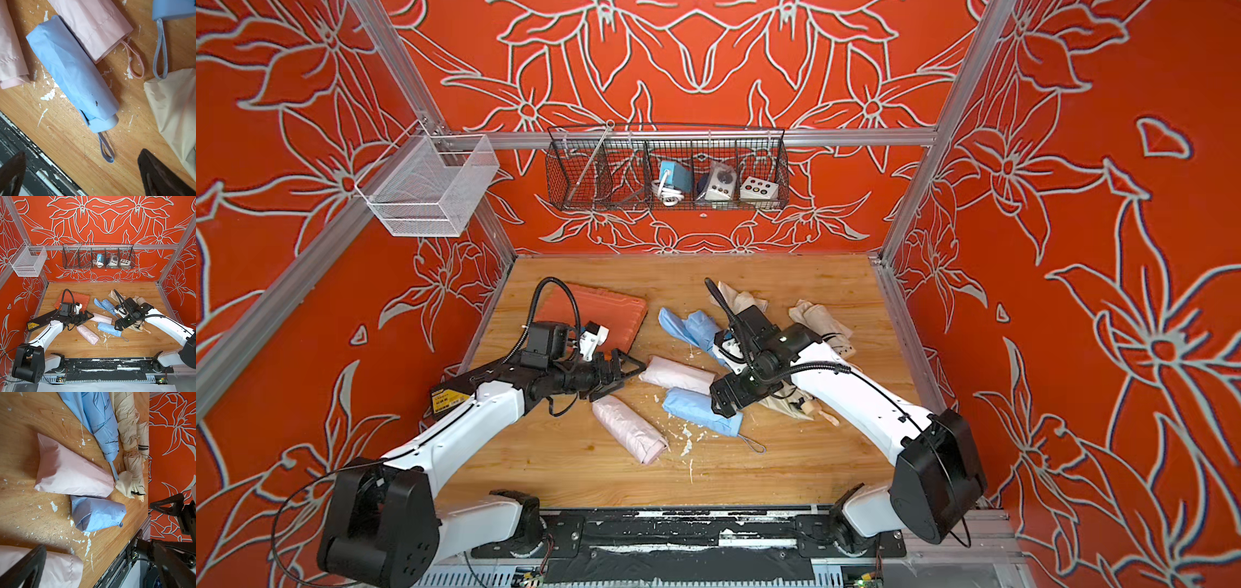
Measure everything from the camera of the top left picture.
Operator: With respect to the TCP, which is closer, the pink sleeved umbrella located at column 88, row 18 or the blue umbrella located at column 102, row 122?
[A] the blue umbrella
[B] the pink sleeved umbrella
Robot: A
